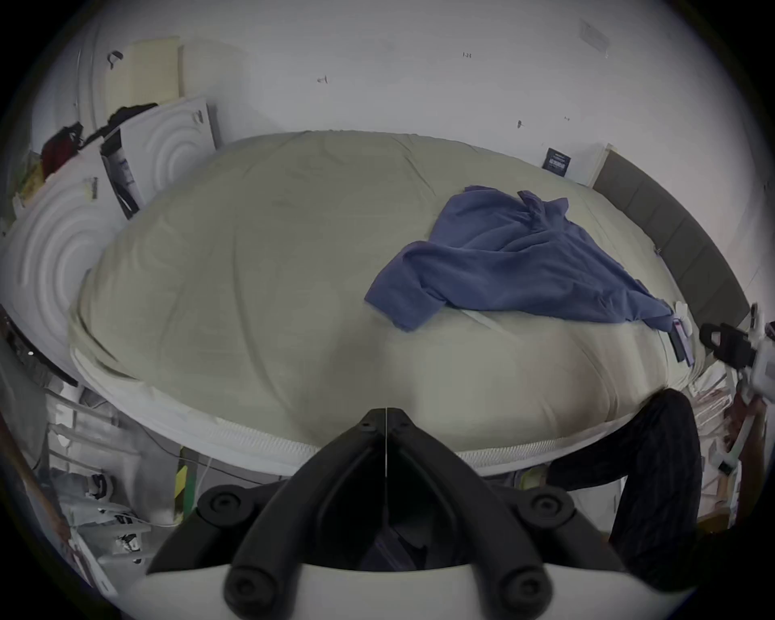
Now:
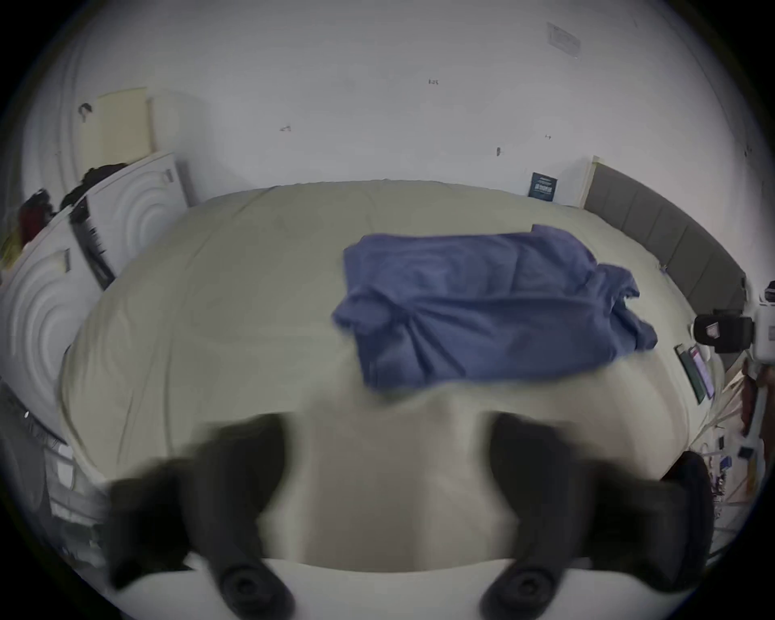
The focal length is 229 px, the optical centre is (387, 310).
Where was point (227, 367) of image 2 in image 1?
[310, 247]
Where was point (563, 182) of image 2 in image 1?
[576, 161]
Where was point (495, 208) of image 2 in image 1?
[514, 171]
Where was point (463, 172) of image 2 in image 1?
[485, 138]
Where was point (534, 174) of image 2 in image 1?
[550, 150]
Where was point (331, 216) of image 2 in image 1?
[375, 156]
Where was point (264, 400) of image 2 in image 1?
[351, 266]
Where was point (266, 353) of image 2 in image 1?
[346, 238]
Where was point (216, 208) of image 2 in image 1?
[251, 146]
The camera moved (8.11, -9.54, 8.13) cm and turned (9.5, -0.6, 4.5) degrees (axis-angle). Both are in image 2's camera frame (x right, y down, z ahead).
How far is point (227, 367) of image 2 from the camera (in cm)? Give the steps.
In image 1: (310, 247)
Lens distortion: too large to triangulate
Depth by eye ≈ 22.2 cm
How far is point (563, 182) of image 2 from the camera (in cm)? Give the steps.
In image 1: (576, 161)
Lens distortion: too large to triangulate
Depth by eye ≈ 89.1 cm
